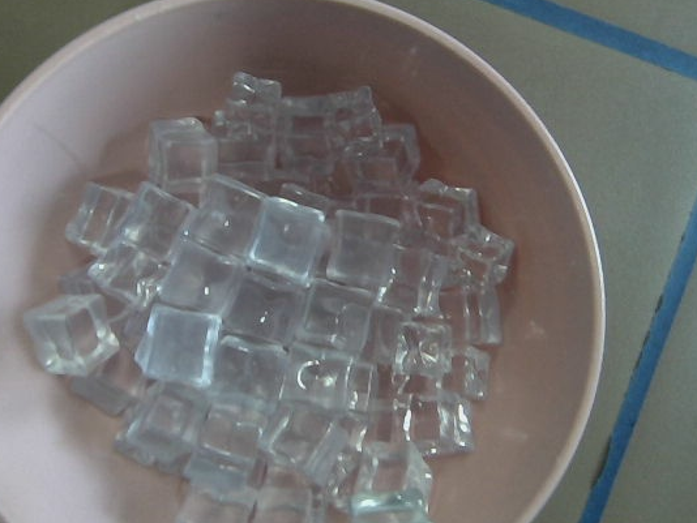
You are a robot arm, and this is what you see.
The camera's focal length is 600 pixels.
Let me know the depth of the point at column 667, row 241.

about 29.2cm

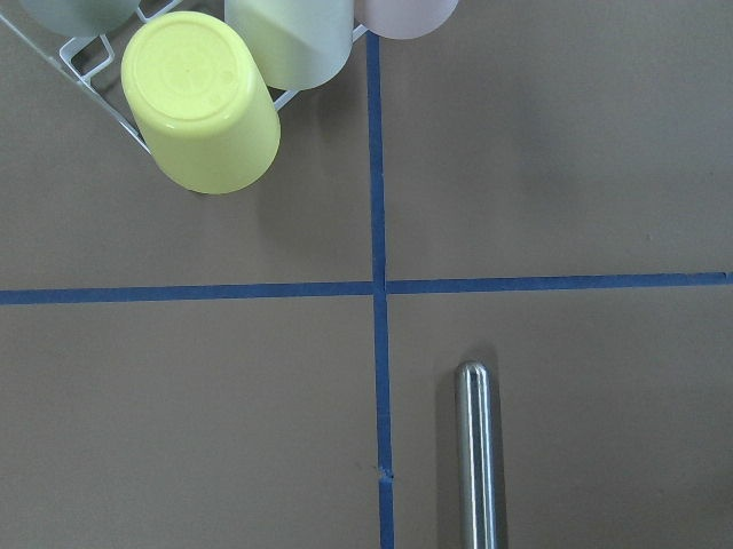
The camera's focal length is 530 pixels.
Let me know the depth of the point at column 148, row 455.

about 37.5cm

